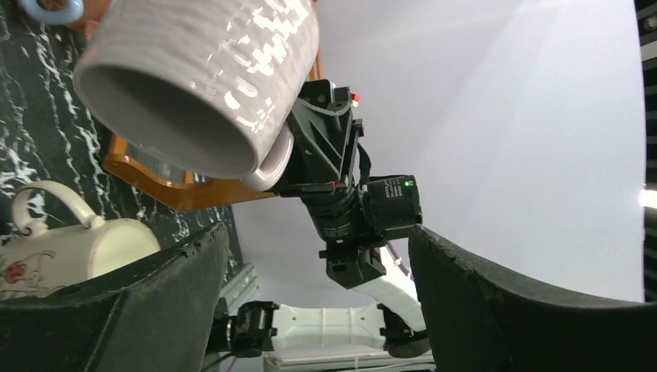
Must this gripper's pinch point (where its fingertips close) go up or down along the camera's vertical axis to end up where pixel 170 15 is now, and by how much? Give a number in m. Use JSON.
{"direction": "up", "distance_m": 0.084}

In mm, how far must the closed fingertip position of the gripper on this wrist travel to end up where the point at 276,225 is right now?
735

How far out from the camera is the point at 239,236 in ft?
2.896

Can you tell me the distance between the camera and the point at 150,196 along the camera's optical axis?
542 millimetres

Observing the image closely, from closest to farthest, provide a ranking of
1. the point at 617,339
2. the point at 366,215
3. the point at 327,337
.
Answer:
1. the point at 617,339
2. the point at 366,215
3. the point at 327,337

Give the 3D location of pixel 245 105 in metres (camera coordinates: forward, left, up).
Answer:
(0.142, 0.032, 0.035)

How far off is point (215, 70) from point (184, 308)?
0.088 metres

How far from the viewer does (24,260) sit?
297 millimetres

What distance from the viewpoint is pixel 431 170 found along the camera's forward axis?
799 millimetres

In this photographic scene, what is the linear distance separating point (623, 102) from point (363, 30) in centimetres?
58.8

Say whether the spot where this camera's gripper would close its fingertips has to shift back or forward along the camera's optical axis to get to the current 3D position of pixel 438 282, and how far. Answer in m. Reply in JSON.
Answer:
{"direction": "back", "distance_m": 0.041}

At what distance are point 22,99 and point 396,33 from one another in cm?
68.5

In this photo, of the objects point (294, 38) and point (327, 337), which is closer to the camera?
point (294, 38)

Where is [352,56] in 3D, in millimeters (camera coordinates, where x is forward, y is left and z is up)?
(779, -71, 308)

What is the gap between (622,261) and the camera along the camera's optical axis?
2.565 ft

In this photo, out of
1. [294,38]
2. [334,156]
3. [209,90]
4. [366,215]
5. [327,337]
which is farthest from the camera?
[327,337]

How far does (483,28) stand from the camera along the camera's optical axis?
2.397ft

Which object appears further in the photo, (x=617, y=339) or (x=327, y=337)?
(x=327, y=337)

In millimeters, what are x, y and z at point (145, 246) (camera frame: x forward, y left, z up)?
(354, 189, -61)

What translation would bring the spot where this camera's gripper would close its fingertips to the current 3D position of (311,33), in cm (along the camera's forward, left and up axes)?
(2.7, 0.3, 10.0)

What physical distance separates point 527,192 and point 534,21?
37.7 cm

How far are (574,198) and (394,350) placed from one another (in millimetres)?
567

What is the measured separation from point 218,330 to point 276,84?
55.8 centimetres

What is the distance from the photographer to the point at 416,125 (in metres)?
0.785

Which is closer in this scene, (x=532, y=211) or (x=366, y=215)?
(x=366, y=215)

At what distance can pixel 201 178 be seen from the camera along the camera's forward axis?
0.695 metres

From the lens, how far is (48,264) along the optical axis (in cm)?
28.9
